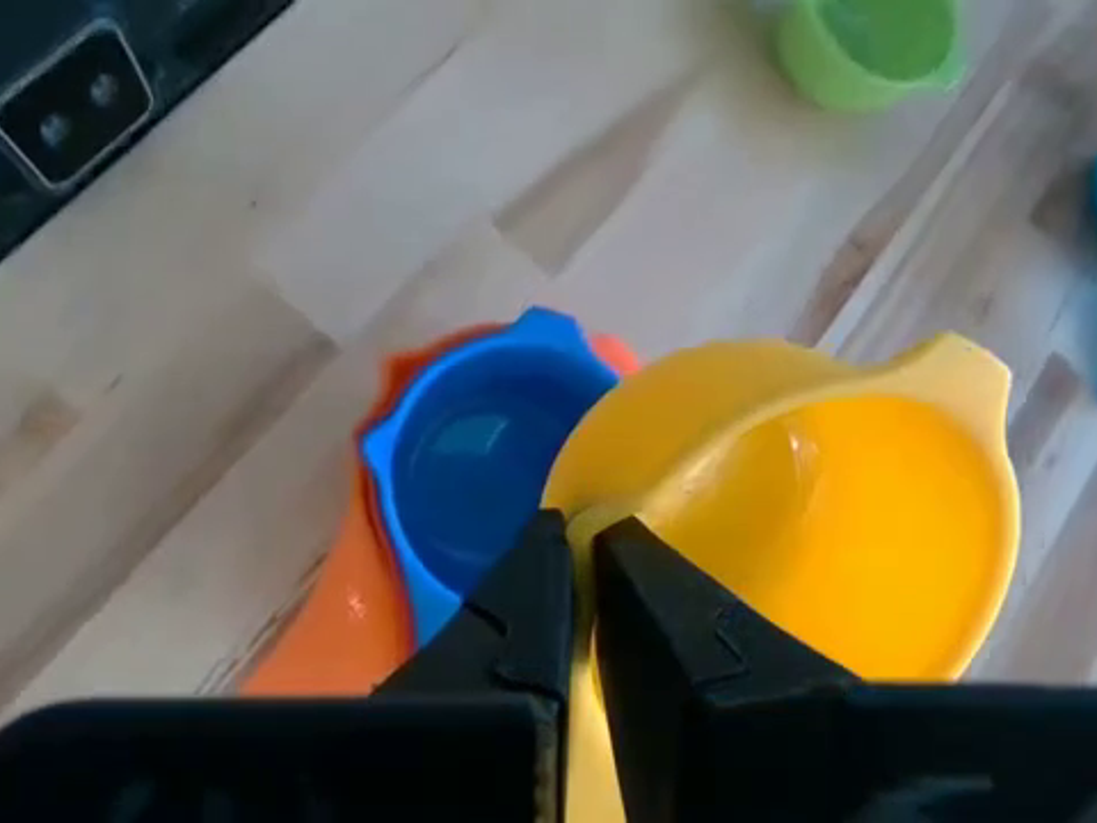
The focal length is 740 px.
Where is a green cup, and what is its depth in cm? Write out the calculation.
Position in the image: (865, 72)
Edges: (780, 56), (963, 56)
Size in pixels = 963 - 780 = 183 px
True size ≈ 6.8 cm
Distance = focal length * true size / size in pixels = 740 * 6.8 / 183 = 27.5 cm
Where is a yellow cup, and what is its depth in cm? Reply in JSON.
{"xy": [812, 469], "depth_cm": 14.0}
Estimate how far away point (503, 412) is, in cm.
21.4
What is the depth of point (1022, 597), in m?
0.299
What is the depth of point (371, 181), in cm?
25.9
